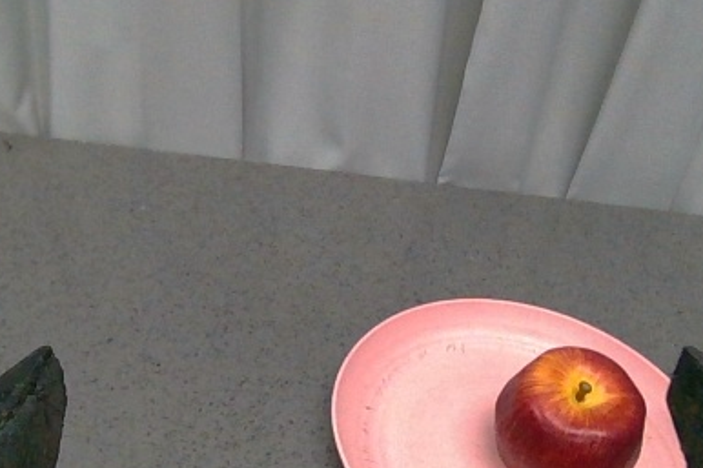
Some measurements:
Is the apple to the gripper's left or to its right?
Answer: right
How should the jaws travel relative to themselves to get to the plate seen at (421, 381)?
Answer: 0.077m right, 0.258m down, 0.294m forward
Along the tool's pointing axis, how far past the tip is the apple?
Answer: 0.203m
